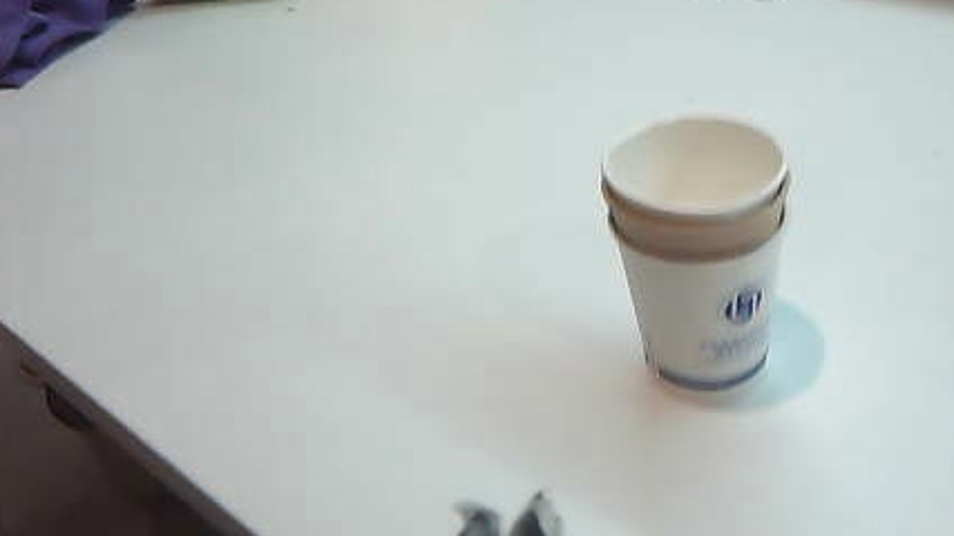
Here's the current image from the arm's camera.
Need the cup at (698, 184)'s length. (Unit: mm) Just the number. 116
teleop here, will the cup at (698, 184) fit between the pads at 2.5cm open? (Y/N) N
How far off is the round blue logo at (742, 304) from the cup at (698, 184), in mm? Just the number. 63
